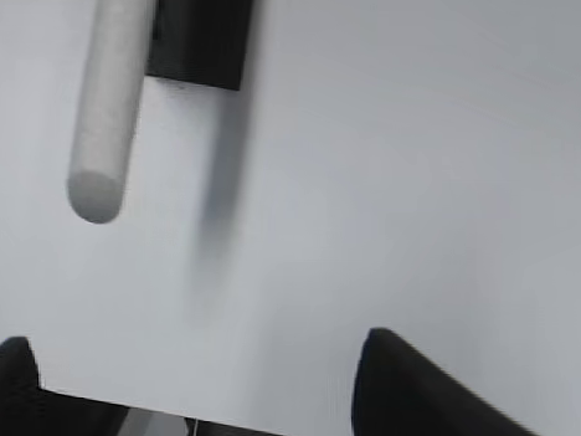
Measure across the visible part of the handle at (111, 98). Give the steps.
Real size ≈ 1.9 cm
Edges: (81, 93), (138, 103)
Size in pixels = √((138 − 81)² + (103 − 93)²) = 58 px
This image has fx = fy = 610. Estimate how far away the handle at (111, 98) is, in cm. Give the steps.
Depth = focal length × real size ÷ size in pixels = 610 × 1.9 ÷ 58 = 20.0 cm
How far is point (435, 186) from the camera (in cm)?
34.5
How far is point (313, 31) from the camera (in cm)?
34.0
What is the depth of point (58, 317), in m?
0.358
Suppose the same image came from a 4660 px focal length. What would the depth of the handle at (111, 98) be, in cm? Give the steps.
Depth = focal length × real size ÷ size in pixels = 4660 × 1.9 ÷ 58 = 152.7 cm
